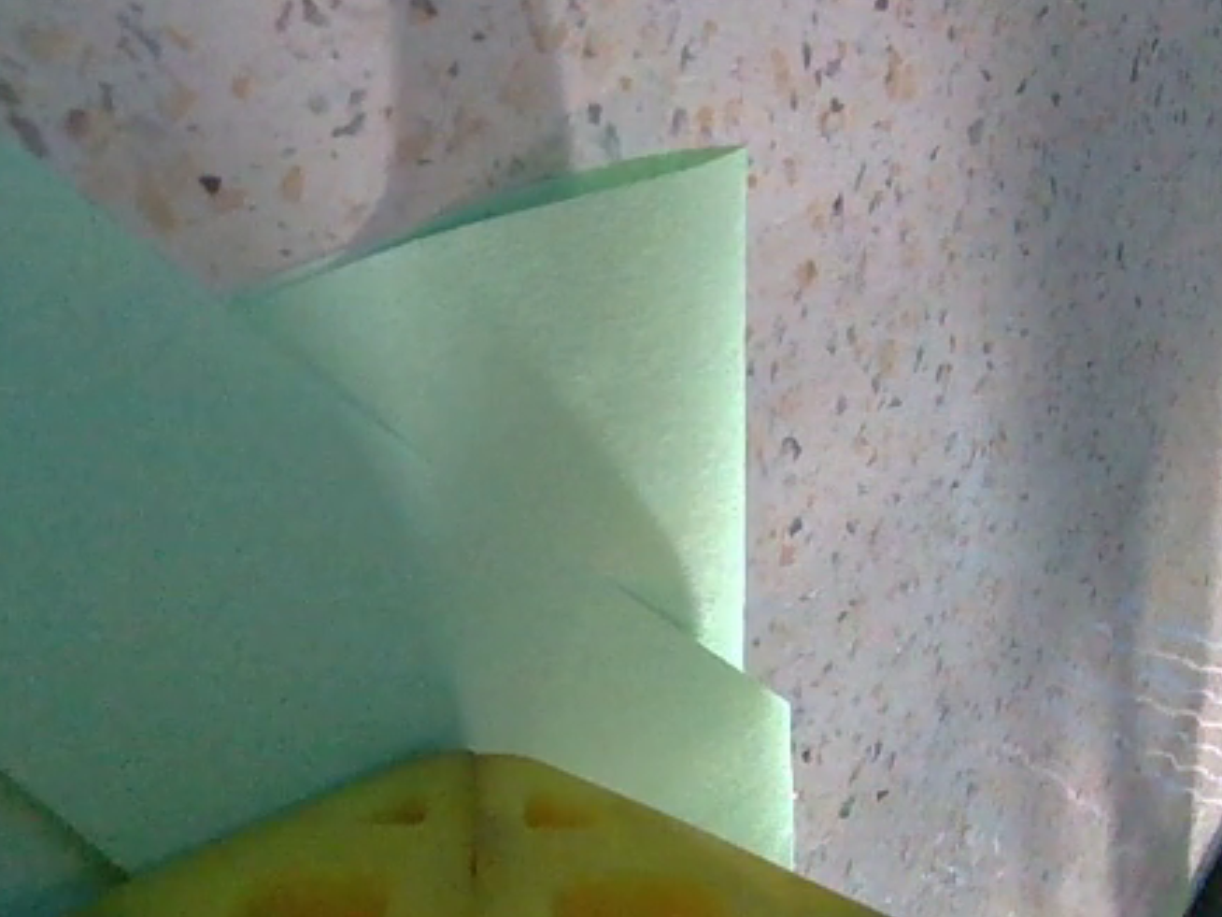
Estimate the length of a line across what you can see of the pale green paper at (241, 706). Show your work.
Real span ≈ 3.3 cm
Edge pixels: (127, 865), (419, 460)
Apparent span = √((419 − 127)² + (865 − 460)²) = 499 px
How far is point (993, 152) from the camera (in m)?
0.146
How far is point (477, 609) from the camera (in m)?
0.087
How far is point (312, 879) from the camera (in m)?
0.071
